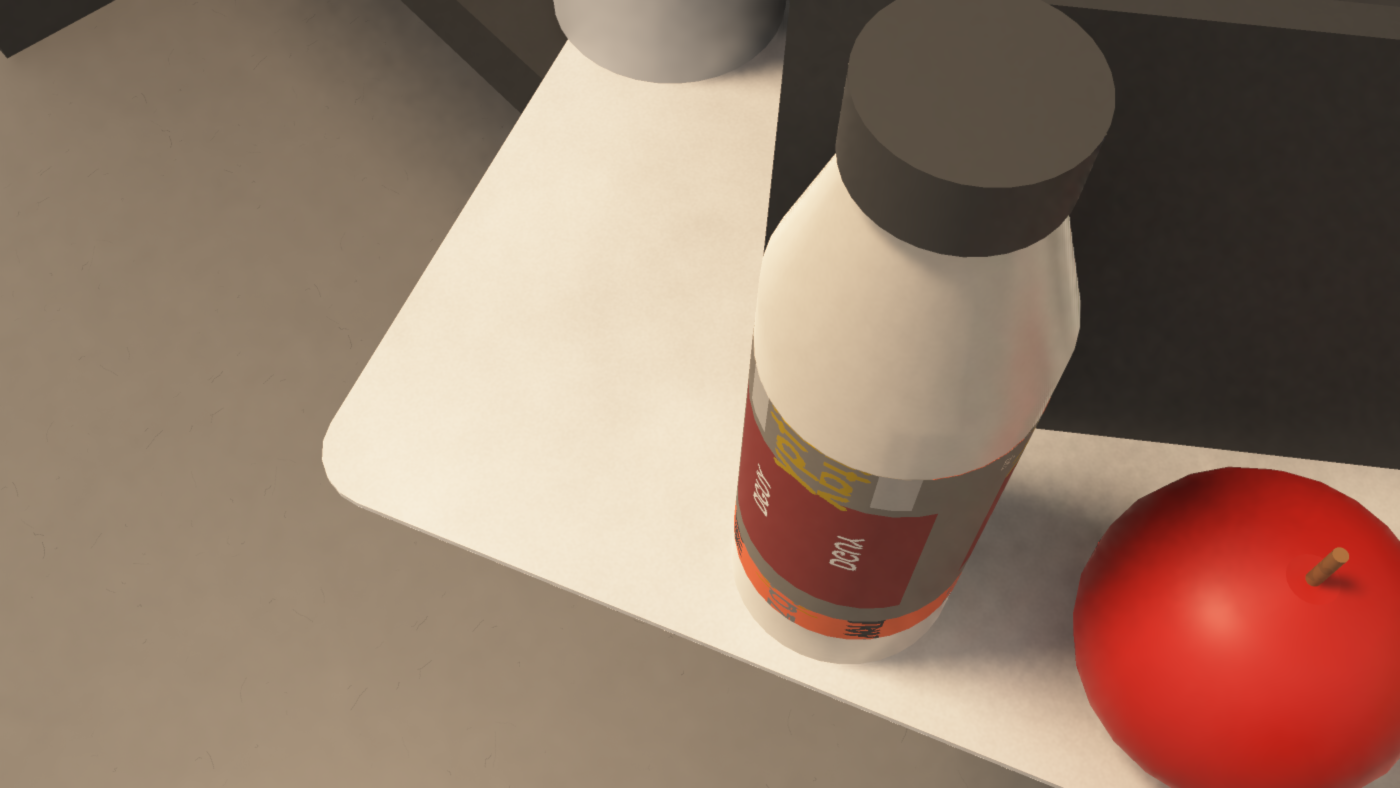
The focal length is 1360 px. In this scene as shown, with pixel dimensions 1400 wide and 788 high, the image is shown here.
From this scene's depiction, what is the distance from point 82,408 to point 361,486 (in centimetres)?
87.3

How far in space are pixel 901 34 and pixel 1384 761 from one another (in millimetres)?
148

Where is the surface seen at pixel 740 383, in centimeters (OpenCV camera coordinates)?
(0.9, -0.2, 29.5)

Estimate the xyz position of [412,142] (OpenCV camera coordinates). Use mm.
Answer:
(-251, -220, 1185)

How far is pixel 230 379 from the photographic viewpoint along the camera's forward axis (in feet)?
3.50

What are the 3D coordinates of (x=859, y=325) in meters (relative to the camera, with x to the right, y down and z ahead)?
(0.020, -0.009, 0.171)

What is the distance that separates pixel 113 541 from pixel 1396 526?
0.92 meters

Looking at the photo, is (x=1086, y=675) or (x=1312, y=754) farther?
(x=1086, y=675)

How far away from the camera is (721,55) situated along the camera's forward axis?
331 millimetres

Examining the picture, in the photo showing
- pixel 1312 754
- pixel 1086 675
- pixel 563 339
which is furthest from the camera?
pixel 563 339

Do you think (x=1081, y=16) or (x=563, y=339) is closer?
(x=1081, y=16)

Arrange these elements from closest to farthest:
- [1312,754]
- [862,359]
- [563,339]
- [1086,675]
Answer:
[862,359] → [1312,754] → [1086,675] → [563,339]

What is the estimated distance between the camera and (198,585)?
0.98 meters

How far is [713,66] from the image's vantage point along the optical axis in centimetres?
33.3

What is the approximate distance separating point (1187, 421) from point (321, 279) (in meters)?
0.94

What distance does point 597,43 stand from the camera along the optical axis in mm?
331

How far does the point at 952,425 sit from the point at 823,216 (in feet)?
0.11

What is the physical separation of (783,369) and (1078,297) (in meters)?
0.04

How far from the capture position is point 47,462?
40.50 inches

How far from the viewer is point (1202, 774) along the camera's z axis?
0.731ft

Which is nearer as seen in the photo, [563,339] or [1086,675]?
[1086,675]

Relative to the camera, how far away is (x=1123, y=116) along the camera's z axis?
0.20 m

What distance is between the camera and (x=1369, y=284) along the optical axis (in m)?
0.23
